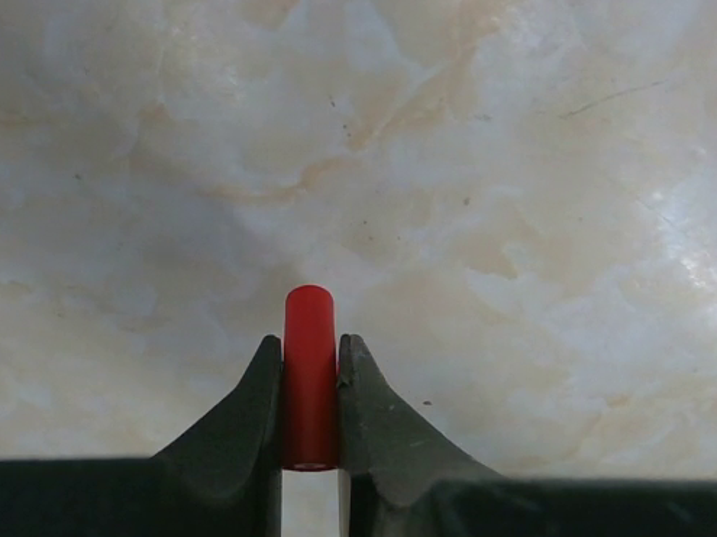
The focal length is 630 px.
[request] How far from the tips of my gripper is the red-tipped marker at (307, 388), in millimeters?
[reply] 26 mm
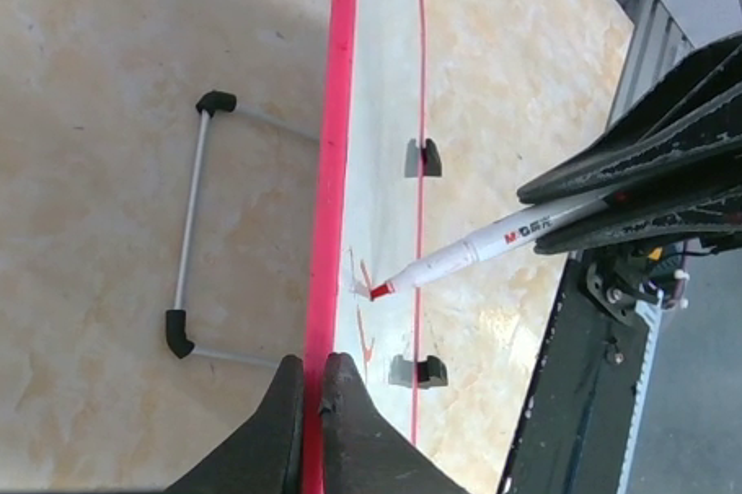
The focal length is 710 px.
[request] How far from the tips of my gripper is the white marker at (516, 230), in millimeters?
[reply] 96 mm
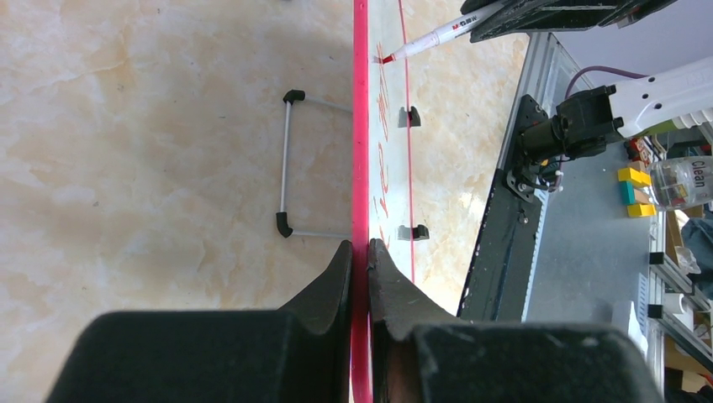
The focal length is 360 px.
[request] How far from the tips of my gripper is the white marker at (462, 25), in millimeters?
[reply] 156 mm
